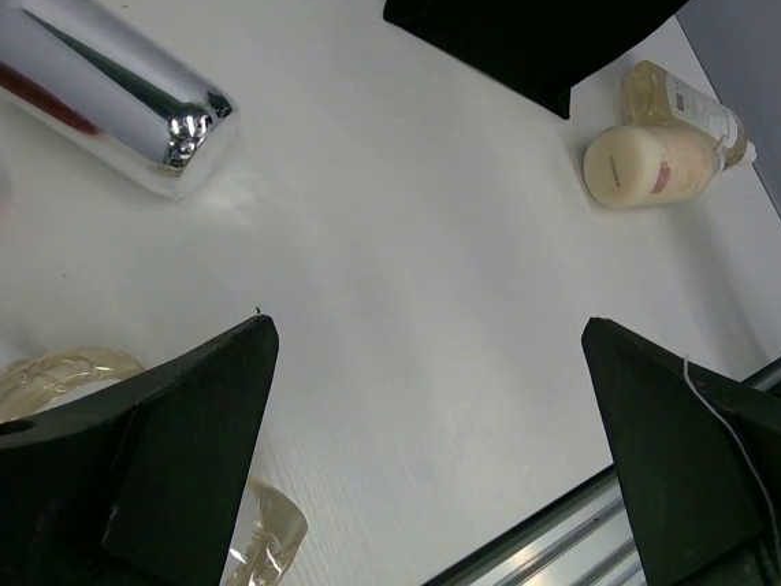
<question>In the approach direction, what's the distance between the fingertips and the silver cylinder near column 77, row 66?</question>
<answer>17.5 cm.</answer>
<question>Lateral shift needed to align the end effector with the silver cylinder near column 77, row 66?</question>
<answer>Left 19.0 cm.</answer>
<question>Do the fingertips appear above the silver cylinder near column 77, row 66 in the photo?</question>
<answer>No.</answer>
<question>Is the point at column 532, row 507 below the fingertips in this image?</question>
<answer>Yes.</answer>
